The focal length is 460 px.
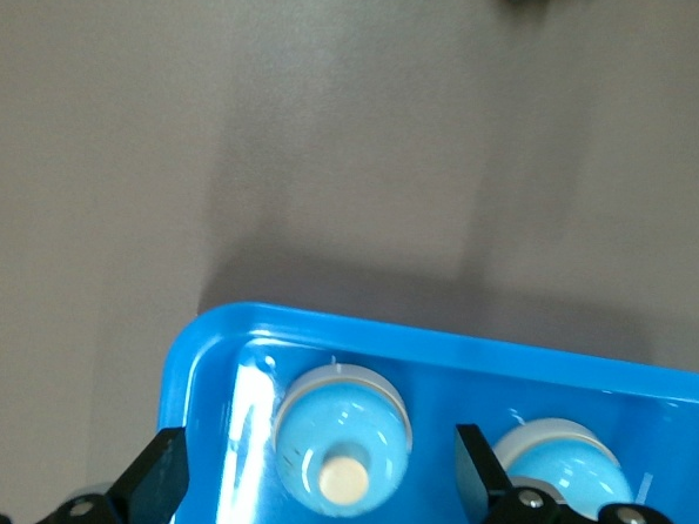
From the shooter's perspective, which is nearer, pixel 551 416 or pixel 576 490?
pixel 576 490

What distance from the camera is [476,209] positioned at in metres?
0.207

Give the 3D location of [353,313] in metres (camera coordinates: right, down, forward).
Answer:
(0.002, 0.024, 0.215)

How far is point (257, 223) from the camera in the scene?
8.08 inches

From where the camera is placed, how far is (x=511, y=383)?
0.728 feet

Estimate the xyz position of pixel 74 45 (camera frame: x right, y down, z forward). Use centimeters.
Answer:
(-11.4, -9.0, 18.9)

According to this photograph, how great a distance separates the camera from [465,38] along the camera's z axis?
0.193m

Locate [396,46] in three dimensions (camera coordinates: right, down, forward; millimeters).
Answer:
(20, -91, 193)

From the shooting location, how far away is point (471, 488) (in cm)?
12.6

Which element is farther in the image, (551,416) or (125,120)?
(551,416)

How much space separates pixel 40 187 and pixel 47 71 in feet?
0.160

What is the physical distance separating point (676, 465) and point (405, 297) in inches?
6.16

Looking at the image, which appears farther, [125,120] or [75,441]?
[75,441]

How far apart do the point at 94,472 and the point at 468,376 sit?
0.192 meters

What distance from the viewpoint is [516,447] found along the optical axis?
0.217 metres

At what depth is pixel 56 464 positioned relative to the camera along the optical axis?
0.223 meters

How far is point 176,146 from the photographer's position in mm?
198

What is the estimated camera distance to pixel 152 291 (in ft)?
0.686

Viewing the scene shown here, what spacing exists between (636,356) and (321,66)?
0.205 m

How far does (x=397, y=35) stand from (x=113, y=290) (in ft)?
0.556

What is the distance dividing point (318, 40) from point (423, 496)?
22.4 cm
